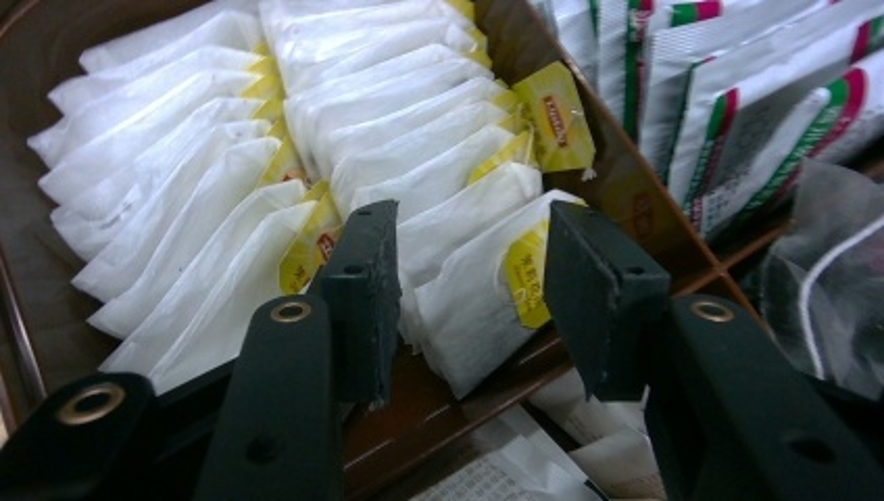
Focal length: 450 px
- The small yellow-tagged packet at <547, 90> — how long is it, in mm? Reply in plain English.
- About 28 mm, I think.
- How far does the small yellow-tagged packet at <547, 90> lie from the point of view of this shot, in mm? Reply in plain English.
- Close to 123 mm.
